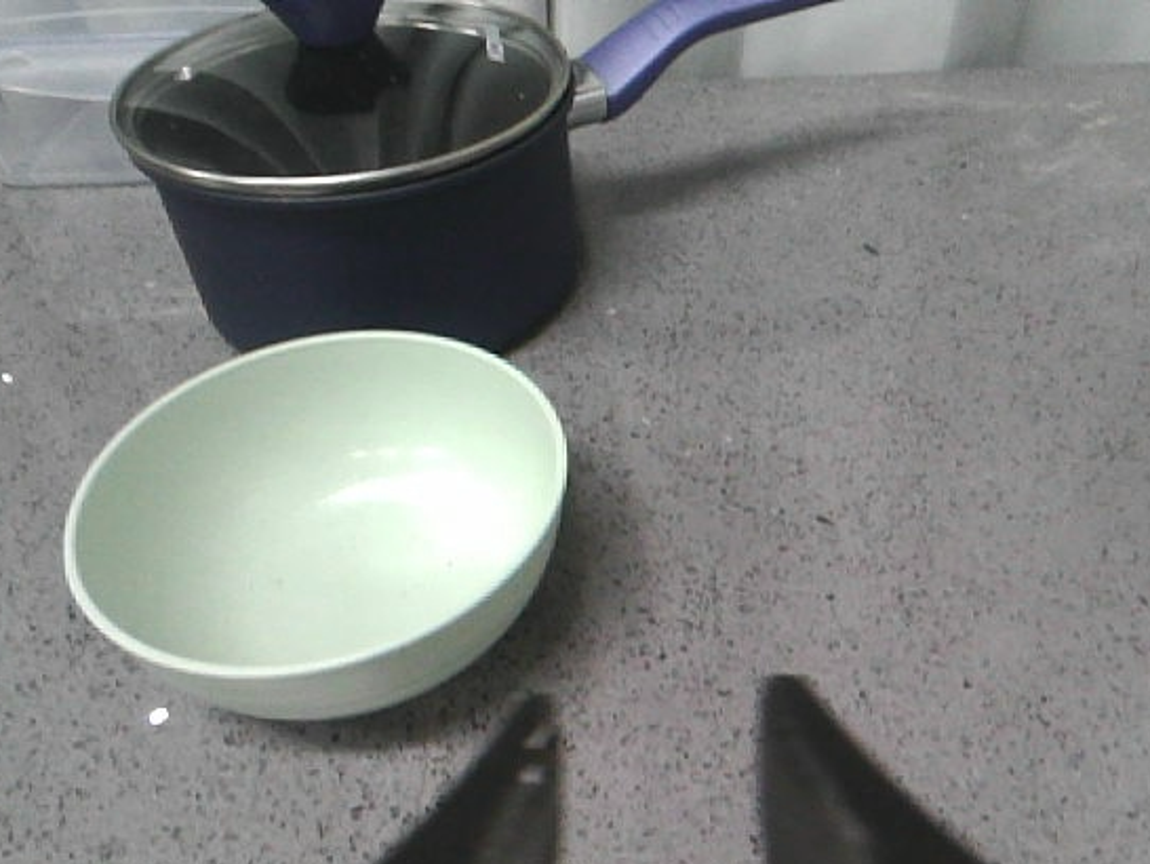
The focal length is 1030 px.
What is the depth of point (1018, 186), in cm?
50.5
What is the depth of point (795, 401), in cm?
39.4
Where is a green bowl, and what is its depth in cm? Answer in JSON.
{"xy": [314, 527], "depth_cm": 34.3}
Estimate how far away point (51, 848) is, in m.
0.27
